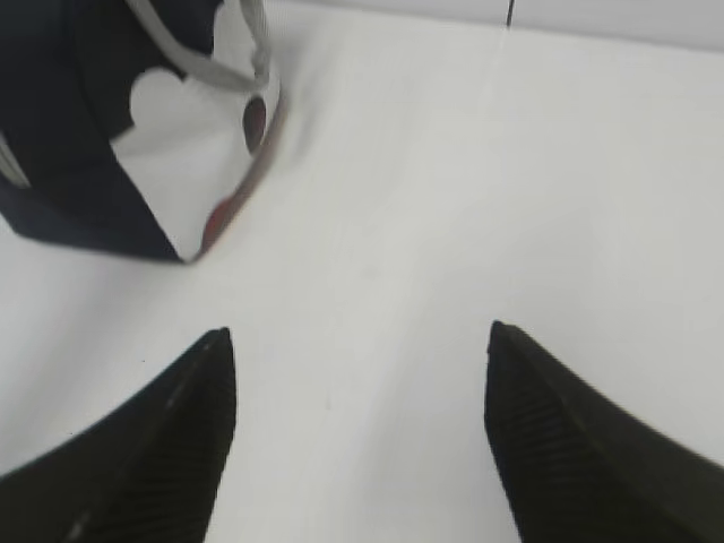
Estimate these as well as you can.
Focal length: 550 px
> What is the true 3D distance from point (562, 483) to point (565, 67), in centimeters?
About 50.2 centimeters.
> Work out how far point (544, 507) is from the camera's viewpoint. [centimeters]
About 9.0 centimeters.
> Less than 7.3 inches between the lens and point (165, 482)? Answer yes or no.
Yes.
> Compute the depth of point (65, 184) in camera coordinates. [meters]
About 0.334 meters.
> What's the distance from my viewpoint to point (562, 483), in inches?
About 3.2 inches.
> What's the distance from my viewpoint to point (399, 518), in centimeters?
About 30.0 centimeters.
